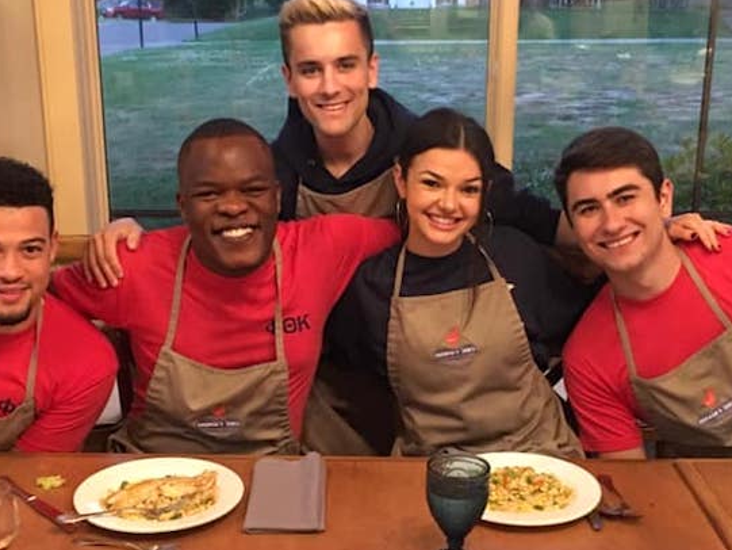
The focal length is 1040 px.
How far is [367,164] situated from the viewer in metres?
2.44

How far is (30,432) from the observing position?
196 centimetres

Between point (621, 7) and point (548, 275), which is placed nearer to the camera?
point (548, 275)

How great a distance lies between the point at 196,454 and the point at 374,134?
0.91 meters

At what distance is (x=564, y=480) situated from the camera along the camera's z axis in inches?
69.3

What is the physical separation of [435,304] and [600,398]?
38 centimetres

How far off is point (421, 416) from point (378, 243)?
383 millimetres

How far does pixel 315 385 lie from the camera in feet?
7.84

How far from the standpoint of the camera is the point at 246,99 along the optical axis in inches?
139

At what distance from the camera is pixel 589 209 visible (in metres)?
2.05

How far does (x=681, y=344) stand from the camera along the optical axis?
2056 millimetres

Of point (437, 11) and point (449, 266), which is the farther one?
point (437, 11)

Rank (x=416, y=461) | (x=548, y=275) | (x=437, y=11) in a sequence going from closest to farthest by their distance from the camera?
(x=416, y=461) → (x=548, y=275) → (x=437, y=11)

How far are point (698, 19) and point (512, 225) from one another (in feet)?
4.68

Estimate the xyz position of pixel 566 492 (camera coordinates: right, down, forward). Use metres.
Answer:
(0.33, 0.36, 1.71)

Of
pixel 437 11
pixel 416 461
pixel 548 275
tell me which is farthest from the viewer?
pixel 437 11

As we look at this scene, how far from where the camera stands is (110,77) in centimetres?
341

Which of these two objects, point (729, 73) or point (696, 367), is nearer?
point (696, 367)

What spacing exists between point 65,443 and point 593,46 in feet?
7.32

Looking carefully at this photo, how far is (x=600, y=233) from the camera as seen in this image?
2034mm

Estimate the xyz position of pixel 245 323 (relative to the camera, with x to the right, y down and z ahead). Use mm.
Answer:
(-244, 97, 2116)

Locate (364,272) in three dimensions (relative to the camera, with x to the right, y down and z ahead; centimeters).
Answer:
(0, 0, 220)

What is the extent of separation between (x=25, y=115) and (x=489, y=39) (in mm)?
1446
